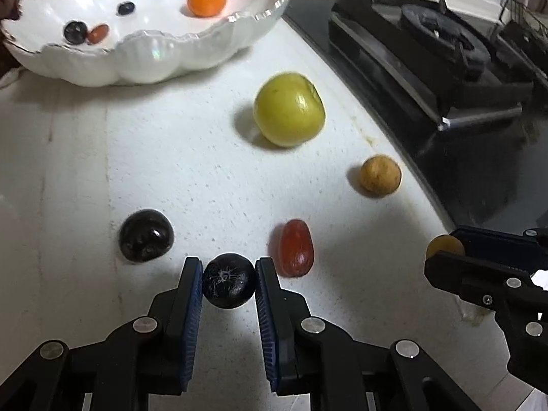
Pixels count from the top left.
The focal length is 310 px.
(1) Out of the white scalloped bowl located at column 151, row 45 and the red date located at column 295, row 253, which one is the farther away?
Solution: The white scalloped bowl is further away.
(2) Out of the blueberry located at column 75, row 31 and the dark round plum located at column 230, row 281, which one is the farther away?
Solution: The blueberry is further away.
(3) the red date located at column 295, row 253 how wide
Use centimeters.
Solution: 1.8 cm wide.
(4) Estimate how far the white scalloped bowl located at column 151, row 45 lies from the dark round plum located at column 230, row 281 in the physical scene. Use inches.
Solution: About 5.8 in, straight-line.
